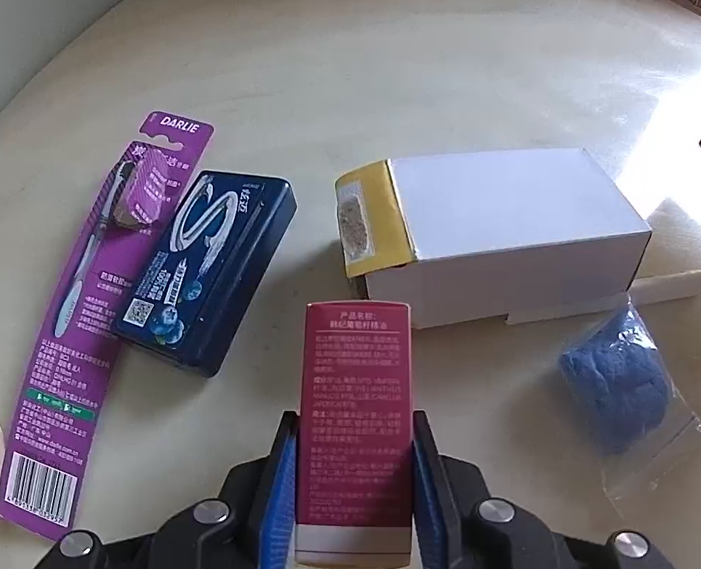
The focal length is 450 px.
### Where in the image can you see the small red carton?
column 357, row 408

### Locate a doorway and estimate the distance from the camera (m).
I don't see any doorway in this image.

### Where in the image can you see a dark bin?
I don't see a dark bin.

### Which is closer to where the photo was taken from, the spot at pixel column 256, row 464 or the spot at pixel column 161, row 215? Reply in plain English.
Closer: the spot at pixel column 256, row 464

### Along the viewing direction, how far away is the spot at pixel column 8, row 460, in m? Reply in plain English.
0.145 m or so.

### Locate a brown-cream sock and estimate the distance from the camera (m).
This image doesn't seem to have a brown-cream sock in it.

### Give a pixel on a purple toothbrush pack, and its distance along the optical axis in m.
column 99, row 321, 0.181 m

### Is a round cream table in the frame?
yes

